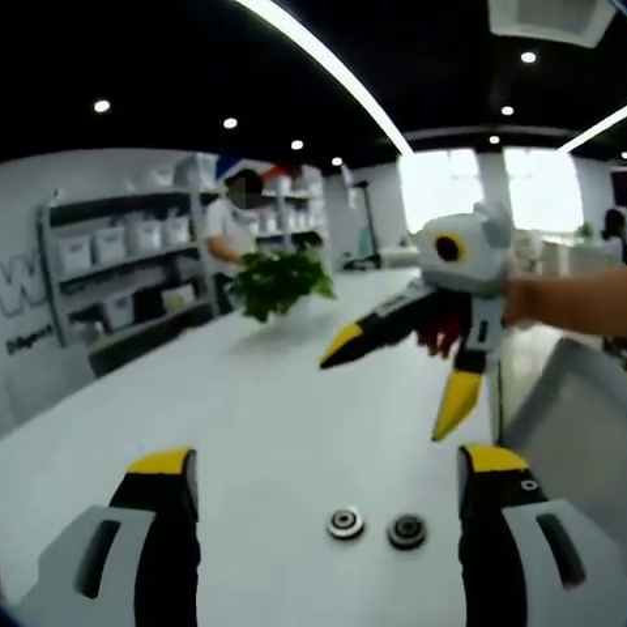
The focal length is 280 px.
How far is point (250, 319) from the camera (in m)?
1.250
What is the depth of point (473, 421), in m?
0.388
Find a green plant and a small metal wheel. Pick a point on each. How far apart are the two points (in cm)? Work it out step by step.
Green plant: pixel (273, 280), depth ≈ 85.2 cm
Small metal wheel: pixel (406, 532), depth ≈ 22.1 cm
Difference in the image plane ≈ 42.3 cm
Depth difference = 85.2 - 22.1 = 63.1 cm
Total distance = √(difference in the image plane² + depth difference²) = √(42.3² + 63.1²) = 76.0 cm
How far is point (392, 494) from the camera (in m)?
0.297
